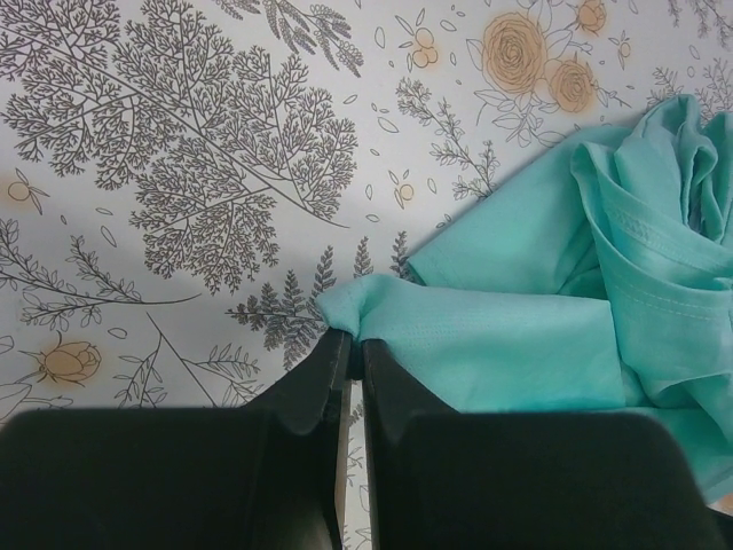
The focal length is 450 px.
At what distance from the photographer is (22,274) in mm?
166

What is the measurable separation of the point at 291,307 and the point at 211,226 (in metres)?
0.050

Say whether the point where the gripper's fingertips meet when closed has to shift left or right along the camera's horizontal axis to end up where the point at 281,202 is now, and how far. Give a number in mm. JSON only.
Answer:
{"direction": "left", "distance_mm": 32}

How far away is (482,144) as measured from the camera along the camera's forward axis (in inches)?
8.93

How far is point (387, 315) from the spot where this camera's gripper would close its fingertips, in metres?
0.017

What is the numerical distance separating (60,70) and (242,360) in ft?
0.432

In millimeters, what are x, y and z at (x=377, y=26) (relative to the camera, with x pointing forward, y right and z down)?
(201, 9, -114)

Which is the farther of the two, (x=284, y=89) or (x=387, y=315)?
(x=284, y=89)

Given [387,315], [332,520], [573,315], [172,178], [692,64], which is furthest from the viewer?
[692,64]

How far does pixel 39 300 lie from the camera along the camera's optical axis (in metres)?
0.169

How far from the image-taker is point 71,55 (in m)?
0.163

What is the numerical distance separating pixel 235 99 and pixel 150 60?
34mm

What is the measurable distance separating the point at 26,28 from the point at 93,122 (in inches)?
1.41

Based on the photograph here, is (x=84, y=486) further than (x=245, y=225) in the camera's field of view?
No

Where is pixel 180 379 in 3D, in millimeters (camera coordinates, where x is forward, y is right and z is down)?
(191, -76, 43)

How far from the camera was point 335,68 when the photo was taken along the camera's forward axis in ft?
0.645

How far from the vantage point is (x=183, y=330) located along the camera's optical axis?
0.189 meters

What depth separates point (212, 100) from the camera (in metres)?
0.181

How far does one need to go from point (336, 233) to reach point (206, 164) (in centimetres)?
6.2

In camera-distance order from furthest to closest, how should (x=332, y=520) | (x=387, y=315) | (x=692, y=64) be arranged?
1. (x=692, y=64)
2. (x=387, y=315)
3. (x=332, y=520)

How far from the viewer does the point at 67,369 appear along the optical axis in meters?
0.176

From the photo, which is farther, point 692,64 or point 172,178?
point 692,64

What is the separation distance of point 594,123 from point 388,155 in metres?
0.128

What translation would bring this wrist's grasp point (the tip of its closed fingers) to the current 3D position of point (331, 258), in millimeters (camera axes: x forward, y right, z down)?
(58, -11, -28)

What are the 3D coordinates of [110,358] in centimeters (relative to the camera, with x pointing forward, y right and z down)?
(18.0, -10.0, 3.2)

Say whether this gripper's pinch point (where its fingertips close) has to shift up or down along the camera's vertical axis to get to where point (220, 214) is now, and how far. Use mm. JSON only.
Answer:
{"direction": "up", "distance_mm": 45}

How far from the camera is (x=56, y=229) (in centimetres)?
16.9
